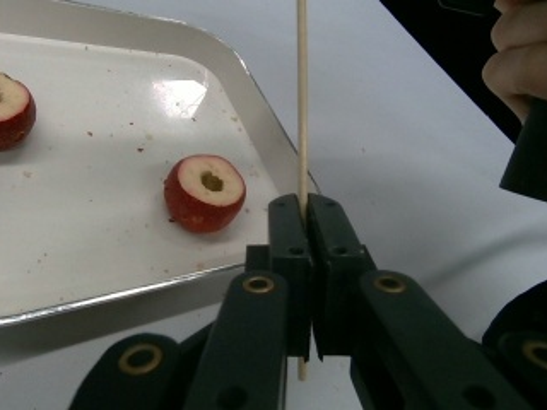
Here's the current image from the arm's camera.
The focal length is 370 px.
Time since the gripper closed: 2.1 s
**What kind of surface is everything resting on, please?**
A plain white surface

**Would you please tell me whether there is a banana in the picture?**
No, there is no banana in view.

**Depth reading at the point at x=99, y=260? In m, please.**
approximately 0.125 metres

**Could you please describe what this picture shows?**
A dark gripper holds a thin wooden stick beside a shallow metal-rimmed tray with two red, cut-open round pieces of food on it, while part of a person's hand is visible at the upper right.

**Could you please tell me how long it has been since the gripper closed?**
2.1 s

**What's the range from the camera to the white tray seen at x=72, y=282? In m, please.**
approximately 0.117 metres

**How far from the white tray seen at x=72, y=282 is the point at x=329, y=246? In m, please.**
approximately 0.087 metres

